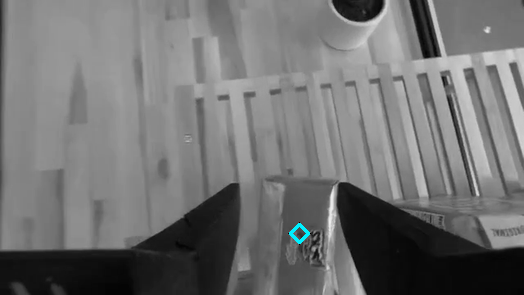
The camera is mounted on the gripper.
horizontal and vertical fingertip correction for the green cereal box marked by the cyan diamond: 1 cm to the right, 3 cm down
